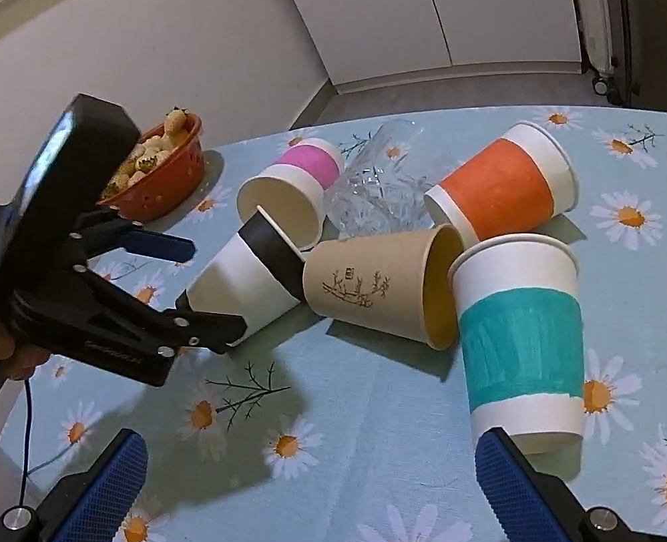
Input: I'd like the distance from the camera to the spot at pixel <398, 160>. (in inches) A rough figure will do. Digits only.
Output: 11
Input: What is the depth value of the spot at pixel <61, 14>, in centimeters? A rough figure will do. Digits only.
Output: 60
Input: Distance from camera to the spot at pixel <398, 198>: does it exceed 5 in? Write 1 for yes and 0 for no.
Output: 1
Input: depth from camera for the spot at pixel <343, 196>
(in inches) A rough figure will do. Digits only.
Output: 11
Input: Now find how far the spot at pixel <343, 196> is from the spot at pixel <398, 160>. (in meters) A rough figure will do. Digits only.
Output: 0.05
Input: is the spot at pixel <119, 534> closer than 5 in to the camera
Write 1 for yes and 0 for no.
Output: 0
